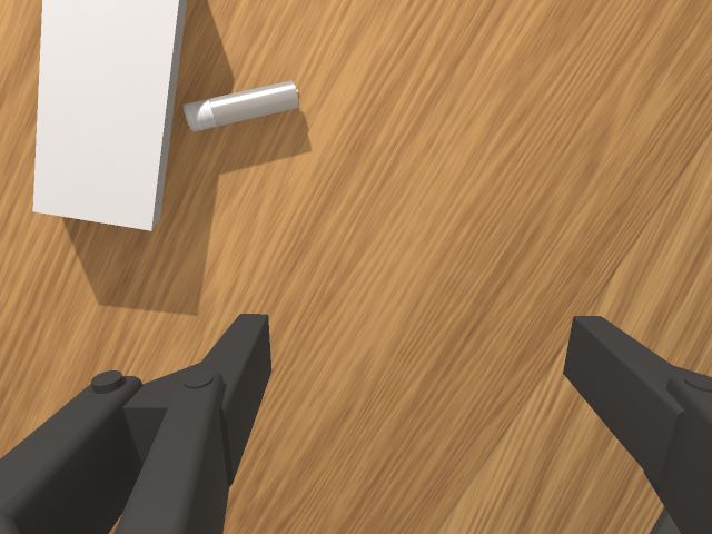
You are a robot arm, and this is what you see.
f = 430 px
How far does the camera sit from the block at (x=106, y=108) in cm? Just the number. 15.0
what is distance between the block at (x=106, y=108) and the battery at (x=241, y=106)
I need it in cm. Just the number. 4.7
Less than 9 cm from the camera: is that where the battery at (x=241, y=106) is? Nope.
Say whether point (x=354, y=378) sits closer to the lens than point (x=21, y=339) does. Nope.
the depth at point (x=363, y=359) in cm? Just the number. 23.1
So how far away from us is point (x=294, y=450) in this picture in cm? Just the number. 23.8
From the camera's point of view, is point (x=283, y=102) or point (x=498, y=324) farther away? point (x=498, y=324)
